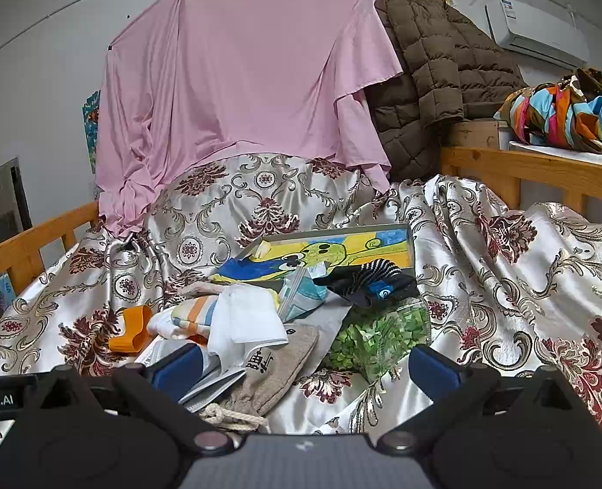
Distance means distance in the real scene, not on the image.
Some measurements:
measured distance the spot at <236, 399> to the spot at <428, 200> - 61.6 cm
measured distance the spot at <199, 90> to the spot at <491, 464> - 134.2 cm
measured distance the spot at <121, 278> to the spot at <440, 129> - 89.7 cm
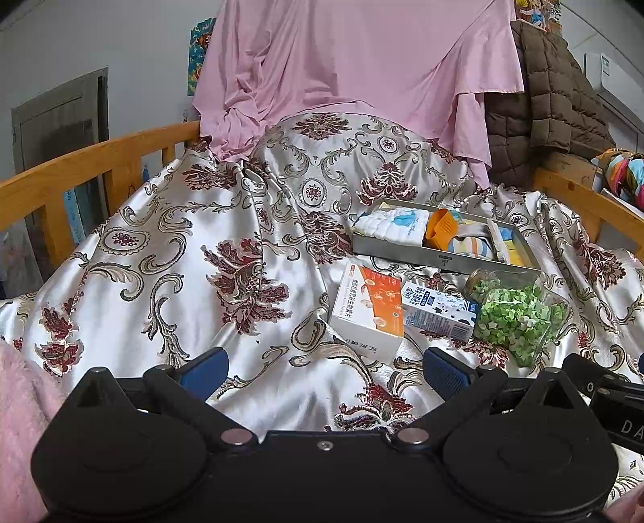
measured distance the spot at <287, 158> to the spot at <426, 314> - 53.0 cm
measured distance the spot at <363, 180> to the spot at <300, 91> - 60.5 cm
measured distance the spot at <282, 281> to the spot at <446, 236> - 30.8 cm
